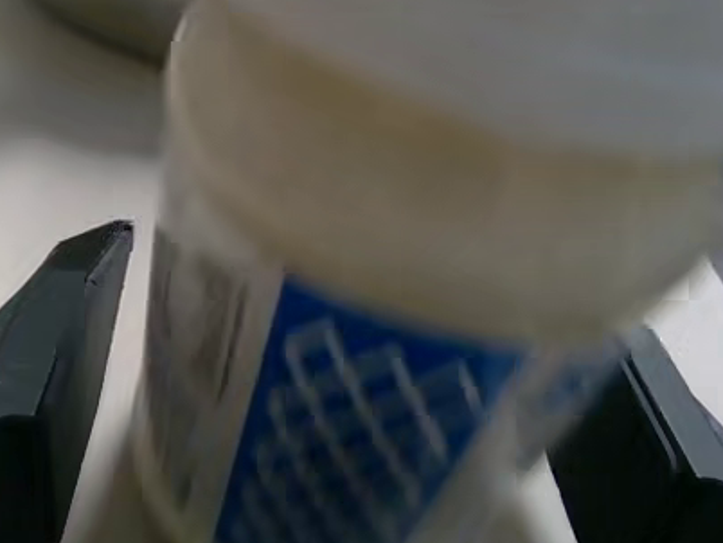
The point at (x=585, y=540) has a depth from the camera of 9.0 cm.
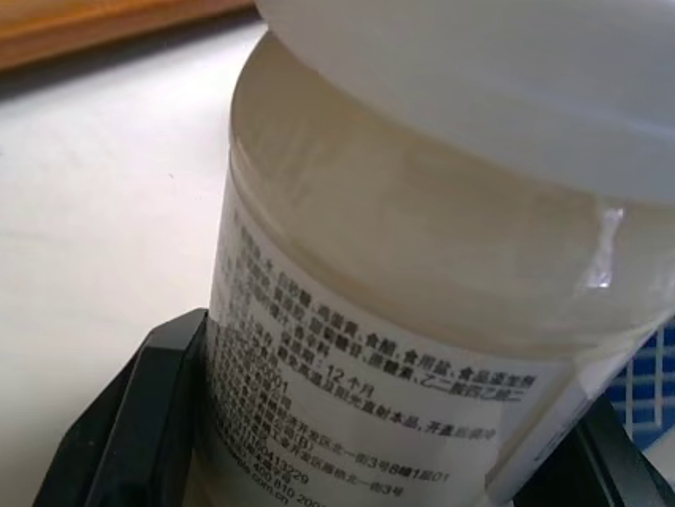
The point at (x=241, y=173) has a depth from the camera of 6.2 cm.
